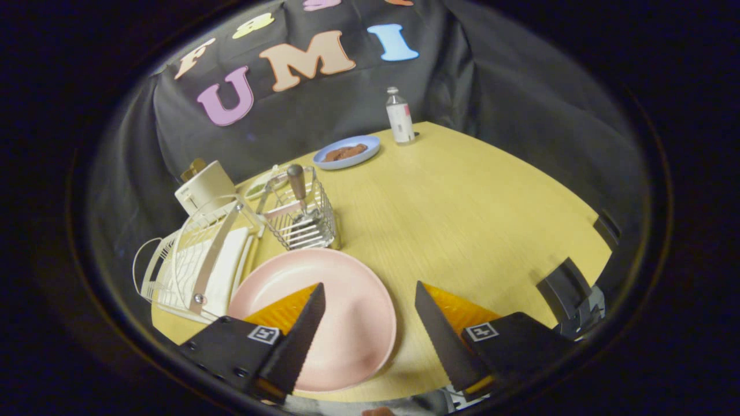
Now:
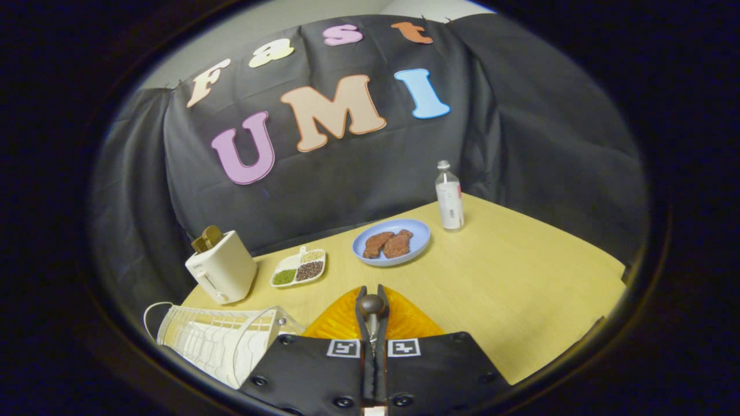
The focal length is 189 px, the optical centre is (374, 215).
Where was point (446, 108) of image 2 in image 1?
[415, 54]
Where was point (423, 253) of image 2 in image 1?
[371, 158]
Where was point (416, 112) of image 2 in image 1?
[384, 56]
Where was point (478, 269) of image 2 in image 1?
[414, 170]
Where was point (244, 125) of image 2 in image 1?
[226, 79]
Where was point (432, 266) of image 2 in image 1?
[374, 168]
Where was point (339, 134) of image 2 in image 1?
[310, 75]
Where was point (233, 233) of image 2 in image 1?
[216, 162]
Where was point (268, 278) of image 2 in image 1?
[243, 194]
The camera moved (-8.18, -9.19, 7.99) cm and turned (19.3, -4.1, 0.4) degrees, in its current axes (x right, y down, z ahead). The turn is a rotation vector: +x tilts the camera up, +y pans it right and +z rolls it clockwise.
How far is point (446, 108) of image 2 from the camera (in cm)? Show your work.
Match in image 1: (415, 54)
Lens distortion: too large to triangulate
Estimated depth ≈ 61.2 cm
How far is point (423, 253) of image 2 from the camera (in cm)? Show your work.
Match in image 1: (371, 158)
Lens distortion: too large to triangulate
Estimated depth ≈ 39.4 cm
